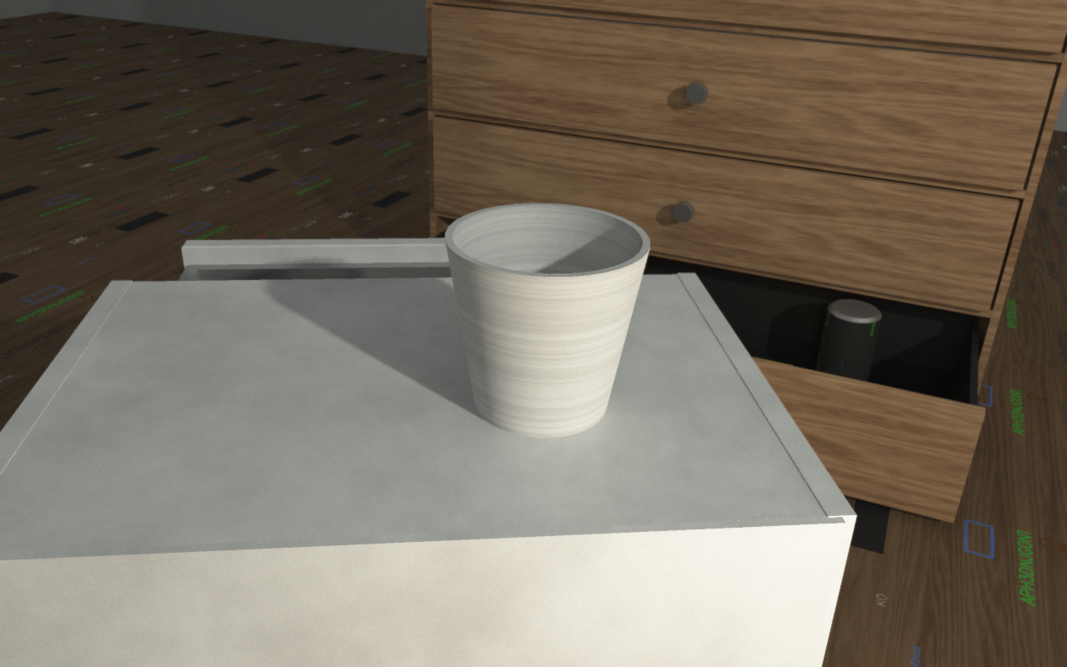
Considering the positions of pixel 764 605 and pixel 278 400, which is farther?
pixel 278 400

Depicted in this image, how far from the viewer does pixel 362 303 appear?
48.5 centimetres

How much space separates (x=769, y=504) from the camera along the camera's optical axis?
0.341 meters

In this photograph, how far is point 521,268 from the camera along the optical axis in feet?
1.336

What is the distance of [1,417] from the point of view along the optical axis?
1.146 m

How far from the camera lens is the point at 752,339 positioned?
133.9 centimetres

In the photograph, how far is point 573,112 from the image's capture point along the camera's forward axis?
123.5 centimetres

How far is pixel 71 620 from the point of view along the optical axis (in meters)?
0.315

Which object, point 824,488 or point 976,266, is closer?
point 824,488

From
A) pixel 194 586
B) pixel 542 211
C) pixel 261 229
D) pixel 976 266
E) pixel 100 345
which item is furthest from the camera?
pixel 261 229

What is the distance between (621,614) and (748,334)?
1.040 metres

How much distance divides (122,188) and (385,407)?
1761 millimetres

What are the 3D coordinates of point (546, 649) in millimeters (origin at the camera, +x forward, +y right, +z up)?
(345, 5, -117)

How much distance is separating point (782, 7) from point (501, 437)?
2.862 feet

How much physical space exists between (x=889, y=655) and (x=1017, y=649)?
123 millimetres

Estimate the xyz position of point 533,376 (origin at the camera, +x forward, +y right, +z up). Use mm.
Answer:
(358, 0, -16)

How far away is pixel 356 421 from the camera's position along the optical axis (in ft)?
1.255

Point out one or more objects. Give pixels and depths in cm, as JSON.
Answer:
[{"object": "cup", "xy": [544, 320], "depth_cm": 34.3}]
